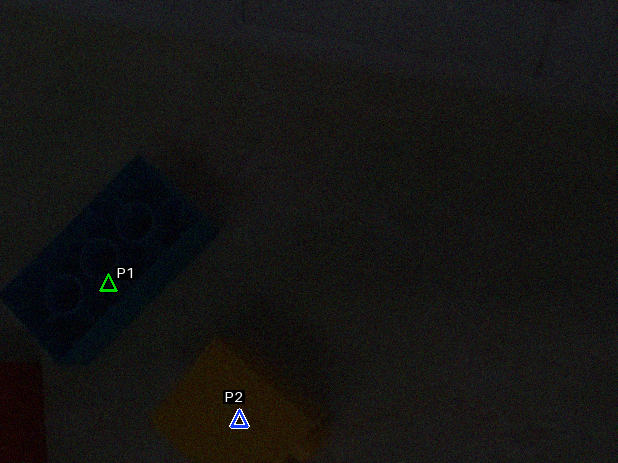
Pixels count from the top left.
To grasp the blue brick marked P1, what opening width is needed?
0.037 m wide.
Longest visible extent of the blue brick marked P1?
close to 0.065 m
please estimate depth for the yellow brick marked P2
Depth: 0.186 m.
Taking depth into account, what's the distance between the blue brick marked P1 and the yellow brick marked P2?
roughly 0.064 m
